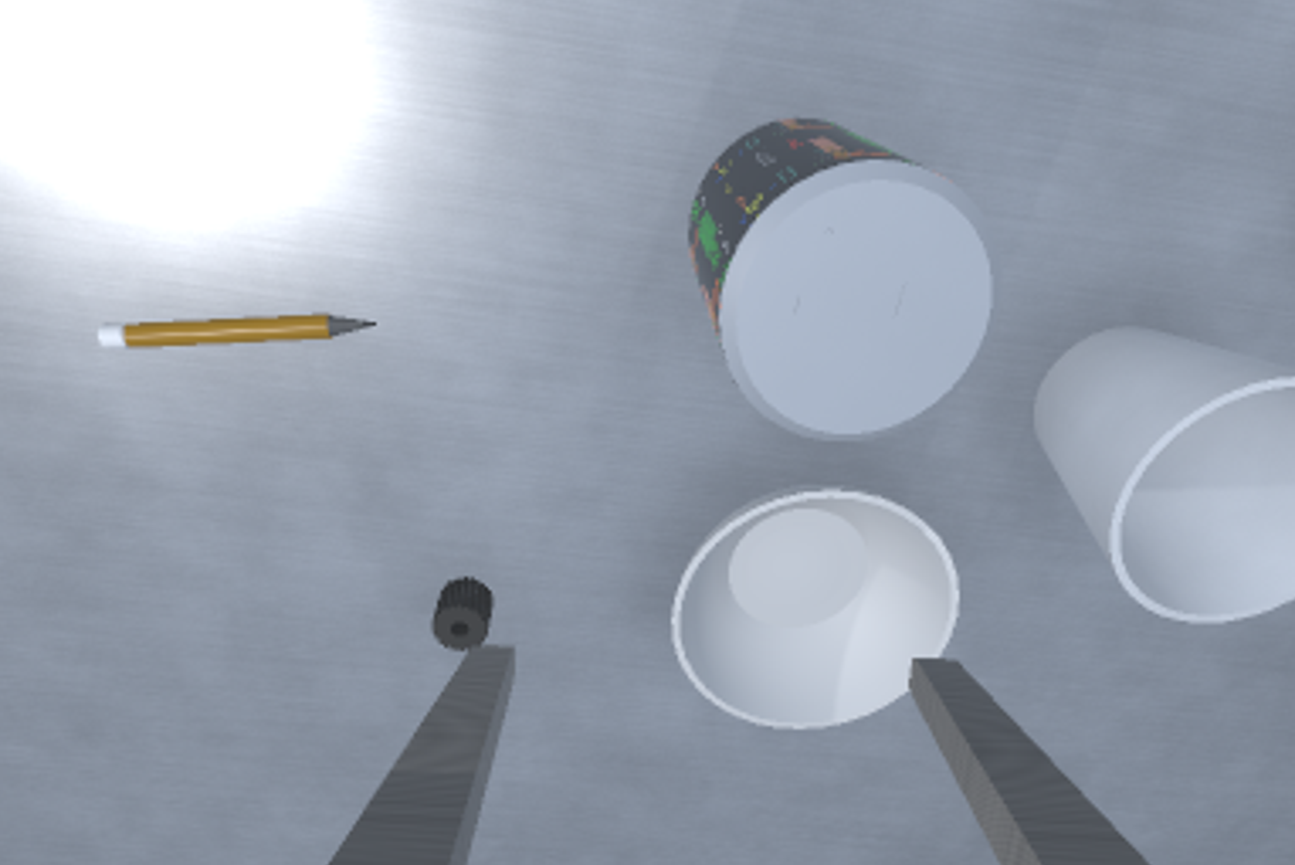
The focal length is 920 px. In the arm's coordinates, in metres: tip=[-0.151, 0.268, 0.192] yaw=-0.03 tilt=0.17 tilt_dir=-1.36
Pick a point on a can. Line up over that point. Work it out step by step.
Can: at (842, 279)
Where the gripper would land: (640, 226)
Error right in the picture ≈ 0.047 m
Error up in the picture ≈ 0.009 m (measured parallel to the ground, though from here the point appears below the landing spot)
Picture right, in the arm's axes = (cos(yaw), sin(yaw)) = (cos(-0.03), sin(-0.03)) = (1.000, -0.030)
Picture up, in the arm's axes = (-sin(yaw), cos(yaw)) = (0.030, 1.000)
Move = error right × picture right + error up × picture up = 0.047 × (1.000, -0.030) + 0.009 × (0.030, 1.000) = (0.047, 0.008) m
Goal = tip + move = (-0.151, 0.268) + (0.047, 0.008) = (-0.104, 0.276) m
Length of the move = √(0.047² + 0.008²) = 0.048 m
Already lined up (within 0.02 m)? 0.048 ≥ 0.02, so no
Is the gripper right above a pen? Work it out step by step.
Pen: at (225, 330)
Where the gripper would land: (640, 226)
Error right in the picture ≈ -0.151 m
Error up in the picture ≈ -0.039 m
Picture right, in the arm's axes = (cos(yaw), sin(yaw)) = (cos(-0.03), sin(-0.03)) = (1.000, -0.030)
Picture up, in the arm's axes = (-sin(yaw), cos(yaw)) = (0.030, 1.000)
Move = error right × picture right + error up × picture up = -0.151 × (1.000, -0.030) + (-0.039) × (0.030, 1.000) = (-0.152, -0.034) m
Goal = tip + move = (-0.151, 0.268) + (-0.152, -0.034) = (-0.303, 0.234) m
Length of the move = √((-0.152)² + (-0.034)²) = 0.156 m
Lined up (within 0.02 m)? 0.156 ≥ 0.02, so no
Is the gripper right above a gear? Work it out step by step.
Gear: at (462, 615)
Where the gripper would land: (640, 226)
Error right in the picture ≈ -0.070 m
Error up in the picture ≈ -0.153 m
Picture right, in the arm's axes = (cos(yaw), sin(yaw)) = (cos(-0.03), sin(-0.03)) = (1.000, -0.030)
Picture up, in the arm's axes = (-sin(yaw), cos(yaw)) = (0.030, 1.000)
Move = error right × picture right + error up × picture up = -0.070 × (1.000, -0.030) + (-0.153) × (0.030, 1.000) = (-0.075, -0.151) m
Goal = tip + move = (-0.151, 0.268) + (-0.075, -0.151) = (-0.226, 0.117) m
Length of the move = √((-0.075)² + (-0.151)²) = 0.169 m
Lined up (within 0.02 m)? 0.169 ≥ 0.02, so no
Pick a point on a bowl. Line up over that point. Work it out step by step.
Bowl: at (811, 605)
Where the gripper would land: (640, 226)
Error right in the picture ≈ 0.081 m
Error up in the picture ≈ -0.161 m
Picture right, in the arm's axes = (cos(yaw), sin(yaw)) = (cos(-0.03), sin(-0.03)) = (1.000, -0.030)
Picture up, in the arm's axes = (-sin(yaw), cos(yaw)) = (0.030, 1.000)
Move = error right × picture right + error up × picture up = 0.081 × (1.000, -0.030) + (-0.161) × (0.030, 1.000) = (0.076, -0.163) m
Goal = tip + move = (-0.151, 0.268) + (0.076, -0.163) = (-0.075, 0.105) m
Length of the move = √(0.076² + (-0.163)²) = 0.180 m
Already lined up (within 0.02 m)? 0.180 ≥ 0.02, so no
